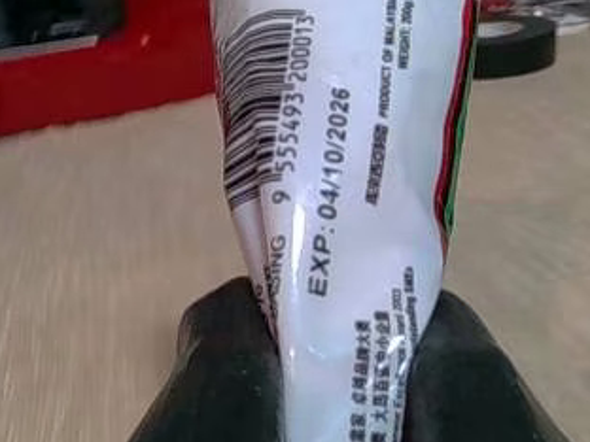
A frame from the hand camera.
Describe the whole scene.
A dark two-fingered gripper holds a shiny white packet printed with a barcode, an expiry date and other text. Behind it is a beige surface with a red object at the upper left and a round black item at the upper right.

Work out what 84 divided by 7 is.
84 divided by 7 is 12.

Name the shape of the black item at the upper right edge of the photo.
Round, like a ring

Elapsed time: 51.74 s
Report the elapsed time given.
51.74 s

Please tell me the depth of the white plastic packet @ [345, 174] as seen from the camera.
84 mm

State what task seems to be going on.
Gripping and holding up a packet

